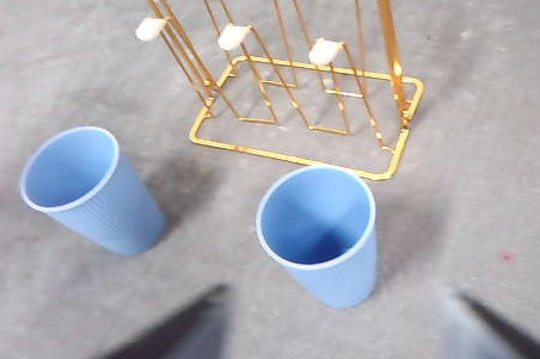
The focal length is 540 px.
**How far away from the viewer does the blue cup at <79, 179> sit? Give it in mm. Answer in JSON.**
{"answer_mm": 485}

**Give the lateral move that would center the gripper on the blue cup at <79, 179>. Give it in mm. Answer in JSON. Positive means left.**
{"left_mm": 237}

